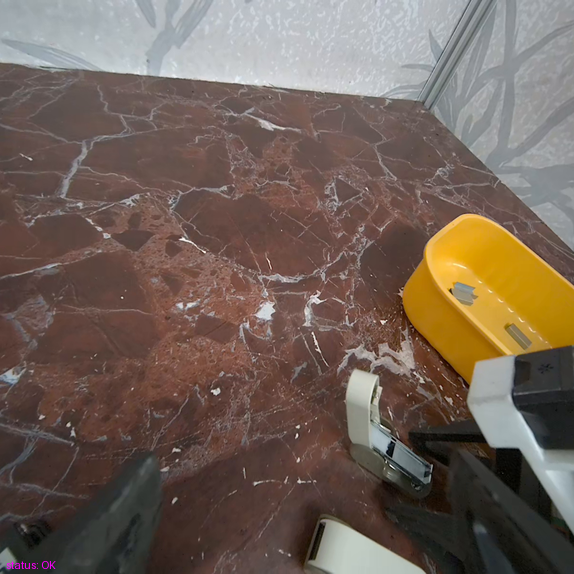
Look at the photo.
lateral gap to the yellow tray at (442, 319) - 13 cm to the right
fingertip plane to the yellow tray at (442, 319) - 18 cm
